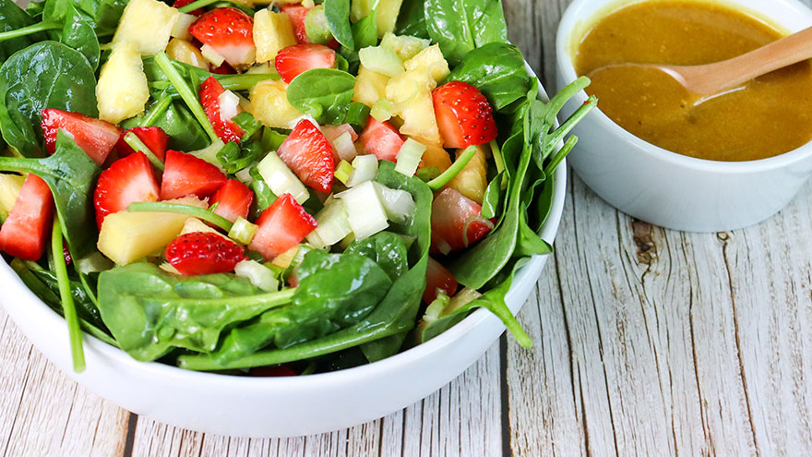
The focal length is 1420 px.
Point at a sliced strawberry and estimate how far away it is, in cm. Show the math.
Position in the image: (28, 222)
Endpoints: (16, 257), (41, 178)
Apparent span = √((41 - 16)² + (257 - 178)²) = 83 px
Real span ≈ 2.6 cm
Distance = focal length × real span / apparent span = 1420 × 2.6 / 83 = 44.5 cm
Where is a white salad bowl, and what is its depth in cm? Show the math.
Position in the image: (234, 390)
Endpoints: (4, 306), (459, 372)
Apparent span = √((459 - 4)² + (372 - 306)²) = 460 px
Real span ≈ 14.0 cm
Distance = focal length × real span / apparent span = 1420 × 14.0 / 460 = 43.2 cm
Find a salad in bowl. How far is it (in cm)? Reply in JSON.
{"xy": [260, 151], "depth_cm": 48.1}
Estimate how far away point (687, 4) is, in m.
0.594
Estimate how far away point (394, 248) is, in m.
0.440
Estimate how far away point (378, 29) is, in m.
0.520
